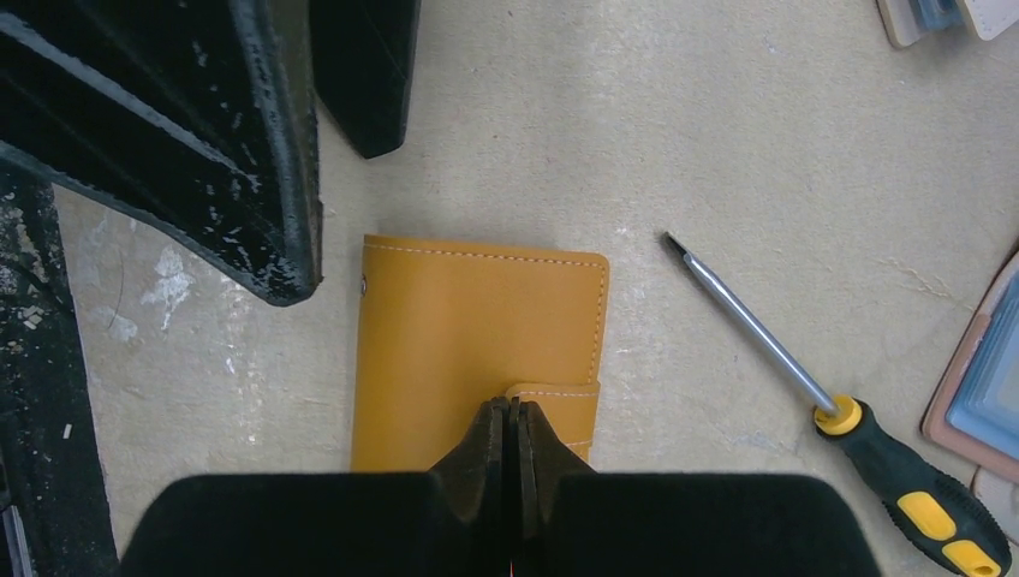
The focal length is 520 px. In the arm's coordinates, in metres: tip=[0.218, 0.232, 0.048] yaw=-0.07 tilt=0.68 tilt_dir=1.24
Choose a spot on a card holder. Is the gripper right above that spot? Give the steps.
Card holder: at (482, 325)
Spot straight below the gripper: (506, 378)
Error right in the image: about -0.007 m
Error up in the image: about 0.017 m
Image right, in the arm's axes = (cos(yaw), sin(yaw)) = (cos(-0.07), sin(-0.07)) = (0.998, -0.070)
Image up, in the arm's axes = (-sin(yaw), cos(yaw)) = (0.070, 0.998)
Move = error right * image right + error up * image up = -0.007 * (0.998, -0.070) + 0.017 * (0.070, 0.998) = (-0.006, 0.017) m
New position = tip + move = (0.218, 0.232) + (-0.006, 0.017) = (0.212, 0.249) m
Distance to move = sqrt((-0.006)^2 + 0.017^2) = 0.018 m
Lined up (within 0.02 m)? 0.018 < 0.02, so yes
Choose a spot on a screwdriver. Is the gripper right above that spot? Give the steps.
Screwdriver: at (942, 519)
Spot straight below the gripper: (506, 378)
Error right in the image: about 0.171 m
Error up in the image: about -0.069 m
Image right, in the arm's axes = (cos(yaw), sin(yaw)) = (cos(-0.07), sin(-0.07)) = (0.998, -0.070)
Image up, in the arm's axes = (-sin(yaw), cos(yaw)) = (0.070, 0.998)
Move = error right * image right + error up * image up = 0.171 * (0.998, -0.070) + (-0.069) * (0.070, 0.998) = (0.166, -0.081) m
New position = tip + move = (0.218, 0.232) + (0.166, -0.081) = (0.384, 0.151) m
Distance to move = sqrt(0.166^2 + (-0.081)^2) = 0.185 m
Lined up (within 0.02 m)? 0.185 >= 0.02, so no
